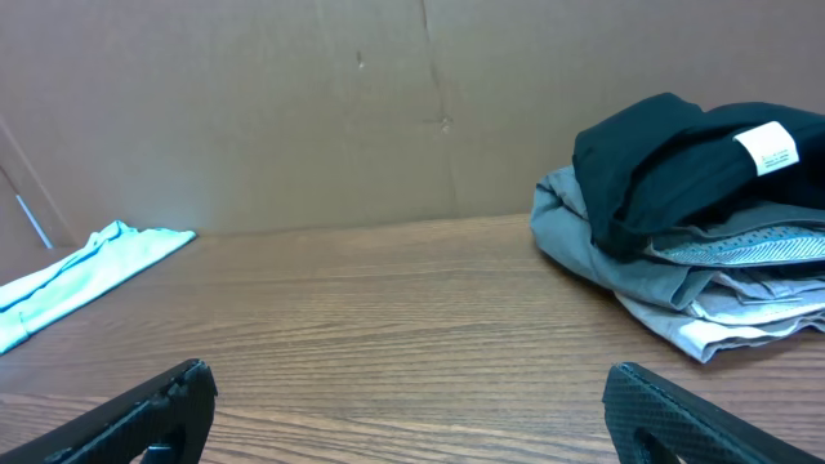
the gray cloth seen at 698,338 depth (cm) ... 30.1
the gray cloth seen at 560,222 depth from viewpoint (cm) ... 45.4
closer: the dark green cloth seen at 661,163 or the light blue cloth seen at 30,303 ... dark green cloth
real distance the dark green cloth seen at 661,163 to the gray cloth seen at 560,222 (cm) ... 13.8
